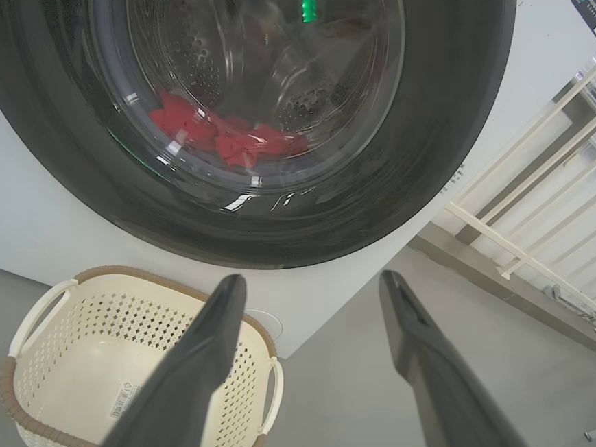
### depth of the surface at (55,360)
441 mm

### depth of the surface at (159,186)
392 mm

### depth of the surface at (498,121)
361 mm

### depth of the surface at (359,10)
327 mm

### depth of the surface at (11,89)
313 mm

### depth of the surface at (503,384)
1024 mm

